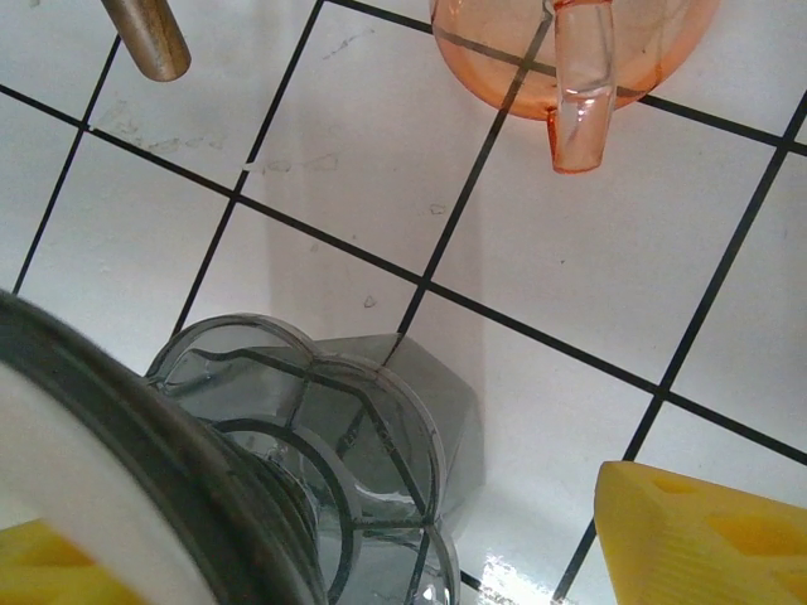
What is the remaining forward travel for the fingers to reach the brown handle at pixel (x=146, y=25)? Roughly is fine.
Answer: approx. 144 millimetres
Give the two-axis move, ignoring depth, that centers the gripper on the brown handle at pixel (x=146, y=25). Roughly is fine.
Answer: 98 millimetres left; 84 millimetres up
